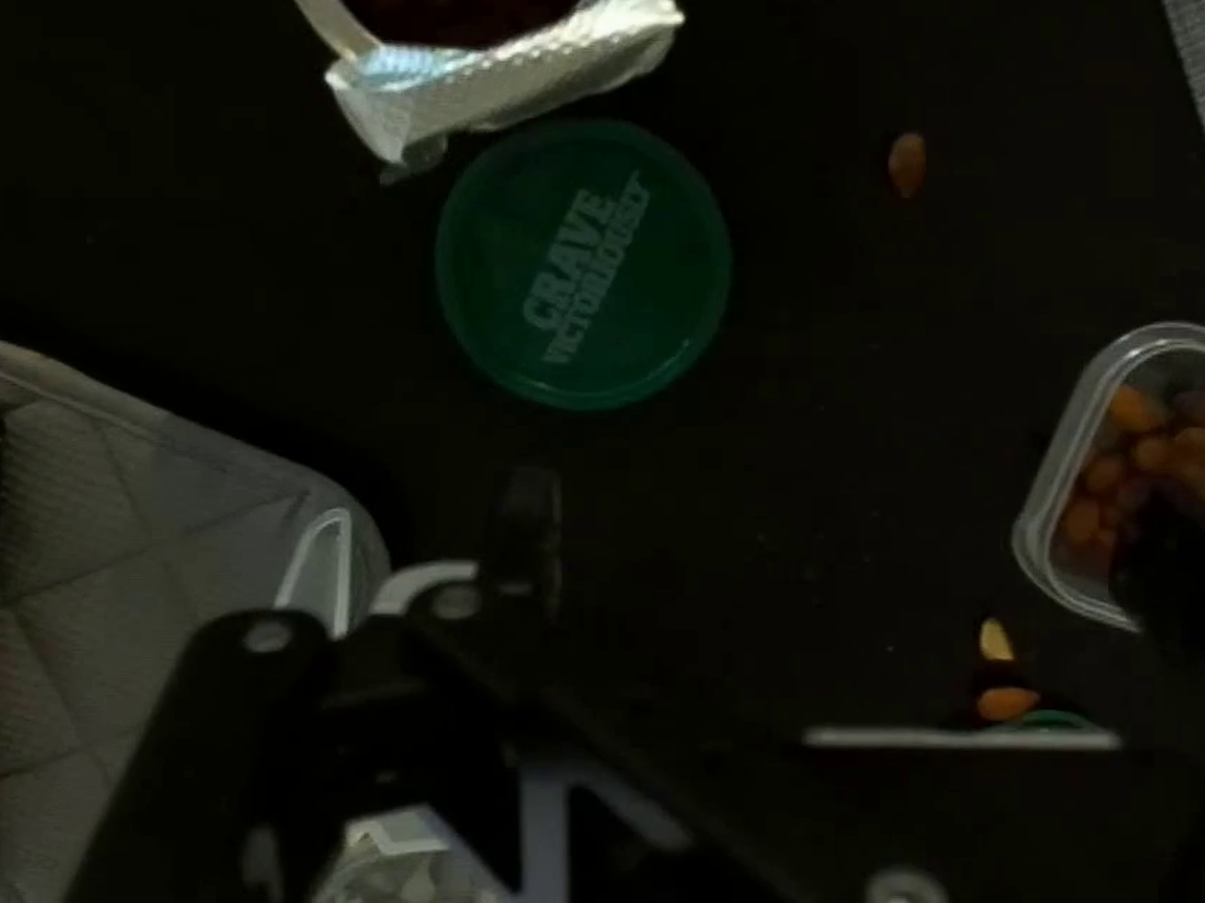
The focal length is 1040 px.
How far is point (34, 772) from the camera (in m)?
0.340
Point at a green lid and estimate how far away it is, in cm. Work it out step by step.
Position in the image: (585, 263)
Edge pixels: (442, 312), (724, 218)
Apparent size = √((724 − 442)² + (312 − 218)²) = 297 px
Real size ≈ 8.8 cm
Depth = focal length × real size ÷ apparent size = 1040 × 8.8 ÷ 297 = 30.8 cm
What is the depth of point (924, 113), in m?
0.303
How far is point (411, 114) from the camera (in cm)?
22.1
